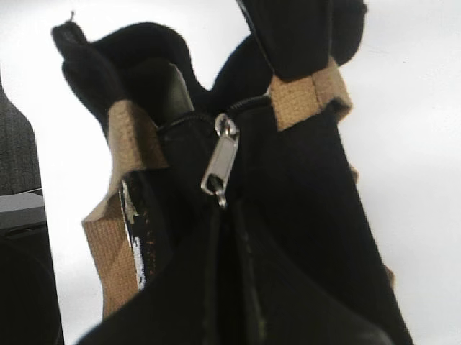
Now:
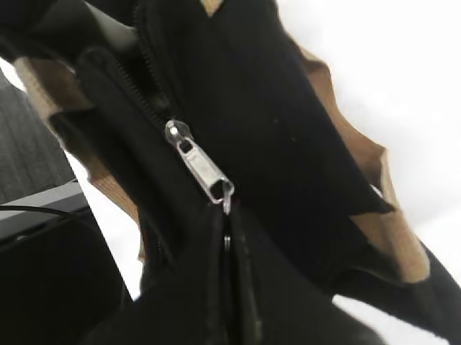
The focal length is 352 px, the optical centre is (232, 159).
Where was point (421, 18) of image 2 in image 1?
[442, 139]
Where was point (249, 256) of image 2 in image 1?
on the gripper
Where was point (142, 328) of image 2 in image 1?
on the gripper
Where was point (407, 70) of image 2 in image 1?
[420, 189]
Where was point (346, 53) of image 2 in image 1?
[361, 156]
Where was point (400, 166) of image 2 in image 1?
[400, 292]
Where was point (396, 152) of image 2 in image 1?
[397, 275]
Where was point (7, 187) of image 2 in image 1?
out of view
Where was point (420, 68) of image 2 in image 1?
[433, 190]
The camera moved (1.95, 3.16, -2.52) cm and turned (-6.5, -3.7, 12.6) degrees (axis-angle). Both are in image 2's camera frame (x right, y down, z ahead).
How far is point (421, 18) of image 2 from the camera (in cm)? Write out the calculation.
Same point in image 1: (442, 139)
Lens distortion: small
With the camera's turn undone = (442, 139) rotated by (6.5, 3.7, -12.6) degrees = (464, 46)
Disparity in x = 464 - 421 = 43 px
Pixels from centre = 464 - 232 = 232 px
Depth = (focal length * move right - pixels from centre * move ahead) / disparity = (352 * 1.95 - 232 * (-2.52)) / 43 = (686.4 - (-584.64)) / 43 = 1271.04 / 43 = 29.6 cm
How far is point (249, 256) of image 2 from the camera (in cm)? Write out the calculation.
Same point in image 1: it moves with the camera, so can't triangulate
Estimated depth ≈ 8.5 cm
